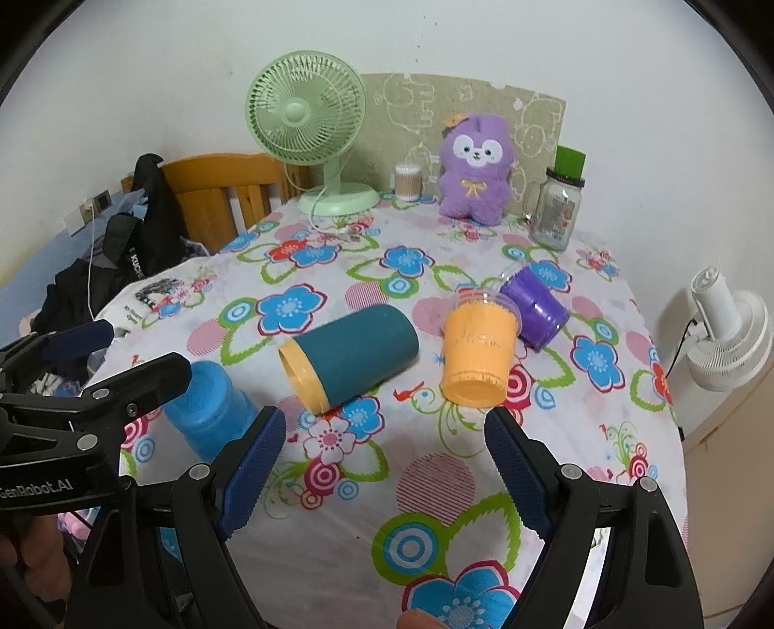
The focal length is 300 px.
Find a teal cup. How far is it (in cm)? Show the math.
Location: (355, 348)
Edge pixels: (335, 320), (368, 391)
Span in pixels = sqrt((368 - 335)^2 + (391 - 320)^2) = 78 px
Physical span: about 6.4 cm
Distance from the camera = focal length * physical span / span in pixels = 300 * 6.4 / 78 = 24.6 cm
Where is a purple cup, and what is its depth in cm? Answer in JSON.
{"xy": [534, 309], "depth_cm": 26.8}
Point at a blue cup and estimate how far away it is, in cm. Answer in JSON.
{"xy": [208, 411], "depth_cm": 15.4}
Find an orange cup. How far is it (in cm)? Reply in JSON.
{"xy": [476, 351], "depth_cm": 22.2}
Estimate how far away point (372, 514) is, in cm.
18.3
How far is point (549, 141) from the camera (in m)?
0.44
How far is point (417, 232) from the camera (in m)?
0.48
